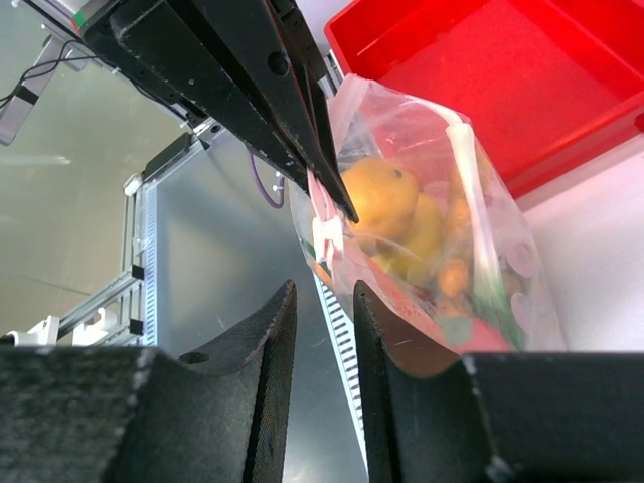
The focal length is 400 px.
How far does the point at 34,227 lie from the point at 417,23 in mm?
1387

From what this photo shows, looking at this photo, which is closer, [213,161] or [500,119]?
[500,119]

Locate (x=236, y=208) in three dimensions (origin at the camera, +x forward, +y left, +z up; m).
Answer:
(0.732, 0.167, 0.067)

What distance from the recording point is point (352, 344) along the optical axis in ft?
1.617

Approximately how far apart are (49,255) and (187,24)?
53.96 inches

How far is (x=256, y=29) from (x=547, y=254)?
0.375 metres

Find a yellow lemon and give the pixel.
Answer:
(380, 196)

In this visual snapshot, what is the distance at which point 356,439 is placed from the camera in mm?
444

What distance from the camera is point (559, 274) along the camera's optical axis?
1.293 ft

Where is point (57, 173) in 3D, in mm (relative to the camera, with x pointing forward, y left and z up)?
(1380, 953, 252)

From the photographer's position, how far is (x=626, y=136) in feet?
1.288

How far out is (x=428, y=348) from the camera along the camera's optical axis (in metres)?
0.085

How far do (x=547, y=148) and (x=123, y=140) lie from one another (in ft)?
3.869

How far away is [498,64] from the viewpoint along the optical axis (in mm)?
526

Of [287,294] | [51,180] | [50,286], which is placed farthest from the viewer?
[51,180]

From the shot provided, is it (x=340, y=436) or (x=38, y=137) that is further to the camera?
(x=38, y=137)

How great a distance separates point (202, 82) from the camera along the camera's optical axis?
0.527ft

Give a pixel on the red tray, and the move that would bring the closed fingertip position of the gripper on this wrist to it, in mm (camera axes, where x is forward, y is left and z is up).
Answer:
[524,60], offset (357, -259, 256)

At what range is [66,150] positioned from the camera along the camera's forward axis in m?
1.384
